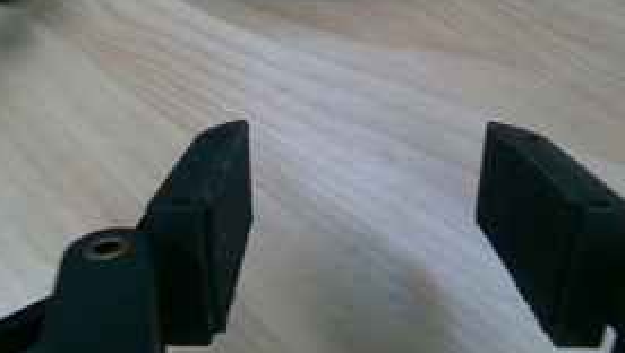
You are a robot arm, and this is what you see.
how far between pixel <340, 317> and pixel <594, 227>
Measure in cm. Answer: 7.0cm
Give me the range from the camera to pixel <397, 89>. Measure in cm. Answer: 15.5cm
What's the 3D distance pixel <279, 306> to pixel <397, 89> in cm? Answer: 7.6cm
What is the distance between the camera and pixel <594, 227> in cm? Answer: 7.1cm
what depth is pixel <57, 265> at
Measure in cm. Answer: 13.4cm
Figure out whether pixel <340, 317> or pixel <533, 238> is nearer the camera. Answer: pixel <533, 238>
